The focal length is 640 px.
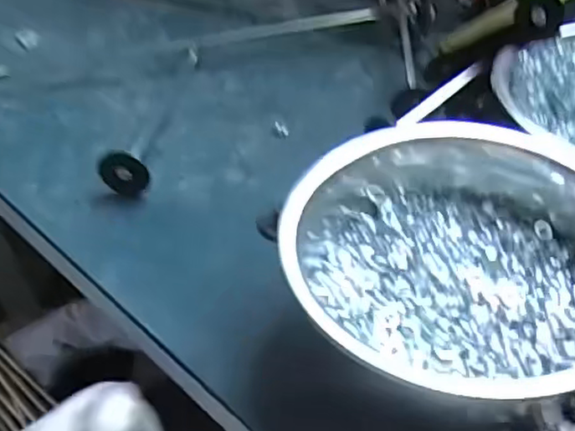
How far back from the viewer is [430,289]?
0.340 meters

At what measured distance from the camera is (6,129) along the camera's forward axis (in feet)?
1.697

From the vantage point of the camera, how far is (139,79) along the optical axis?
0.561 metres

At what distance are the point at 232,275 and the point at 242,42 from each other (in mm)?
290

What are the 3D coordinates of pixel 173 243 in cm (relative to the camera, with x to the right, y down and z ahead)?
(-7.3, 1.8, 41.6)

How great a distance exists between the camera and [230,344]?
356mm

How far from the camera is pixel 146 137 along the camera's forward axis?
0.502m

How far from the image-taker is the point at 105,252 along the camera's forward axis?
415mm

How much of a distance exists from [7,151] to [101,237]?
130mm

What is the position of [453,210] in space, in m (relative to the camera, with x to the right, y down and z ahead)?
(0.102, -0.003, 0.392)

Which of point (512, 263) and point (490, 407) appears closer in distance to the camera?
point (490, 407)

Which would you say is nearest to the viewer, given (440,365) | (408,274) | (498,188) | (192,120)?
(440,365)

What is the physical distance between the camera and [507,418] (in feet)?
1.009

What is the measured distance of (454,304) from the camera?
333 mm

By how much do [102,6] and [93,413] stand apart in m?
0.485

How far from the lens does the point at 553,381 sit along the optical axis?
27.1 cm

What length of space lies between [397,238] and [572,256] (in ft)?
0.321

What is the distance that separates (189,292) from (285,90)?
23.4cm

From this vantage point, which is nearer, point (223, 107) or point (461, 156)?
point (461, 156)

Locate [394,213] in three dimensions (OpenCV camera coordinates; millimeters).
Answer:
(65, -1, 388)

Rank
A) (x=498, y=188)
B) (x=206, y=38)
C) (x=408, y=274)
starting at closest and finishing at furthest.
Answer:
(x=408, y=274)
(x=498, y=188)
(x=206, y=38)

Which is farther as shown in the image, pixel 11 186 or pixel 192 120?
pixel 192 120

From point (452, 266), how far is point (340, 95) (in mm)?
234
